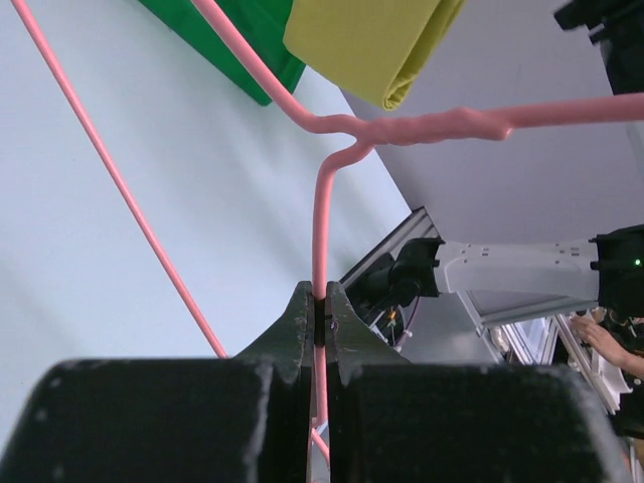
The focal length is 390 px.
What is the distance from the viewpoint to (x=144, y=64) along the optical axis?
52.6 centimetres

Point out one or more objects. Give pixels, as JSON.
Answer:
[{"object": "wire", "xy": [320, 222]}]

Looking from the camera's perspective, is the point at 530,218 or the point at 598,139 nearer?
the point at 598,139

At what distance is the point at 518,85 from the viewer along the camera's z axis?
0.702 metres

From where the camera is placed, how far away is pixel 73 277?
1.268 feet

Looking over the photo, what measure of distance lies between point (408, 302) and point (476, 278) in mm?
110

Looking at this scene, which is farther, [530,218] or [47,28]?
[530,218]

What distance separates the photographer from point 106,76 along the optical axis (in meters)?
0.481

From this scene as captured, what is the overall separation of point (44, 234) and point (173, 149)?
0.190 metres

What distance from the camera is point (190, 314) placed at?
1.492 ft

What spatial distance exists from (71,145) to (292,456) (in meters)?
0.478

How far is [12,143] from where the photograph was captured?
389 mm

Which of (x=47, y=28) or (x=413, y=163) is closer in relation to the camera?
(x=47, y=28)

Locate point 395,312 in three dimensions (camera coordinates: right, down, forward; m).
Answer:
(0.126, 0.121, 0.704)

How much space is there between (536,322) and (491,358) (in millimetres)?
332

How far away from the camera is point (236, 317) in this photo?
49.5 centimetres

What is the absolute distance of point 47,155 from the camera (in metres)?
0.406

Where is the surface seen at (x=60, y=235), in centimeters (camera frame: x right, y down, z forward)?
(-26.6, -0.9, 39.1)
